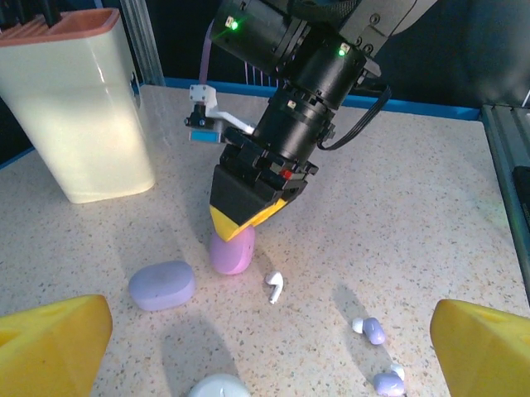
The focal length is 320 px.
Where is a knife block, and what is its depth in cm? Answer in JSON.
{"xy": [69, 82], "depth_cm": 32.5}
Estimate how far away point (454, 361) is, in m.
0.082
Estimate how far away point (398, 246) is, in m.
0.342
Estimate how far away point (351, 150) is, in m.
0.491
